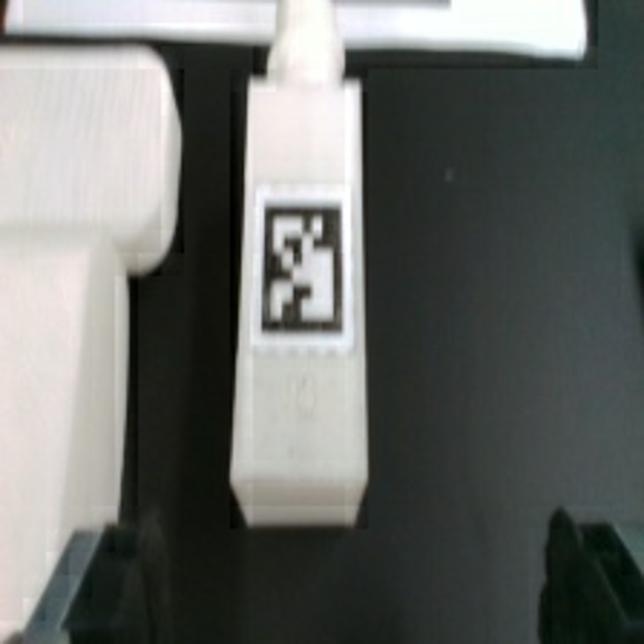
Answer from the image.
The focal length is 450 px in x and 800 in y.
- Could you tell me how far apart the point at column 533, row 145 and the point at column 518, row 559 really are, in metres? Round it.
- approx. 0.08 m
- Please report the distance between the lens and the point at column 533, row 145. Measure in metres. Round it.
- approx. 0.16 m
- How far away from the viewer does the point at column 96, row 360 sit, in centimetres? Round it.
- approx. 11 cm
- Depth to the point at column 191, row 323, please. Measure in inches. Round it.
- approx. 5 in
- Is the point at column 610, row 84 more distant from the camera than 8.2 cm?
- yes
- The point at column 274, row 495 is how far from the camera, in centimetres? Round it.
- approx. 11 cm
